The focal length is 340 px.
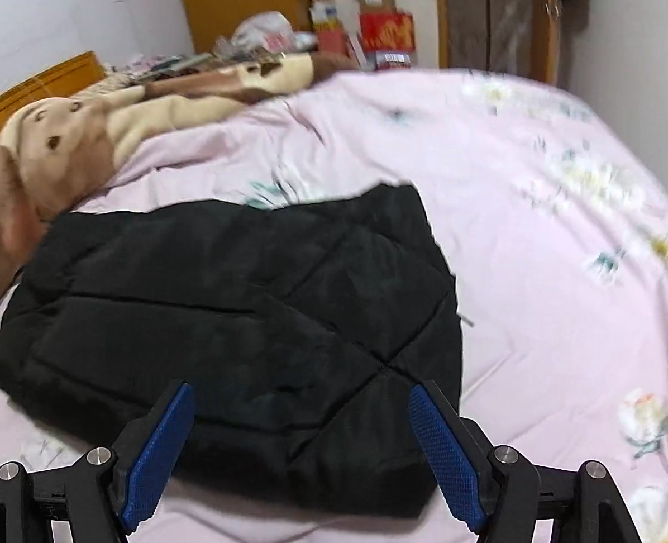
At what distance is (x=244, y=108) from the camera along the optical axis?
86.7cm

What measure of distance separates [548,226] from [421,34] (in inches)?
97.02

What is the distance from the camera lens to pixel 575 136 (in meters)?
0.605

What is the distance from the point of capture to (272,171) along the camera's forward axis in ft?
1.897

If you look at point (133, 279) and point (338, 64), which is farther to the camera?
point (338, 64)

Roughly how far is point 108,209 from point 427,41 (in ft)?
8.401

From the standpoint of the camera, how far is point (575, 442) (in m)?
0.219

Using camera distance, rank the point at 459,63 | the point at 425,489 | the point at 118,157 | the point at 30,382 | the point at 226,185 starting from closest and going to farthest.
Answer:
the point at 425,489 → the point at 30,382 → the point at 226,185 → the point at 118,157 → the point at 459,63

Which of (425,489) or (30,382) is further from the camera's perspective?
(30,382)

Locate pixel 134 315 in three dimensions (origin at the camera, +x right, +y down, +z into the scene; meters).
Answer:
(-0.159, 0.033, 0.241)

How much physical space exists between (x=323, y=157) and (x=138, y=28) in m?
1.921

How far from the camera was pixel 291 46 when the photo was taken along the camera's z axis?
5.569 feet

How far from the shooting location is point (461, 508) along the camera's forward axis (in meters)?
0.067

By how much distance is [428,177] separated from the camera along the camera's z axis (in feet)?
1.731

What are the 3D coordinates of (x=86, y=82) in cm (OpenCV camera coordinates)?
(-113.8, -94.2, 114.5)

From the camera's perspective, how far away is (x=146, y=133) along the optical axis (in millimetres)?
708

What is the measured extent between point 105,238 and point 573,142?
2.832 ft

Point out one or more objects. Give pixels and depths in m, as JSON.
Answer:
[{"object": "quilt", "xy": [580, 268], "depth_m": 0.367}]
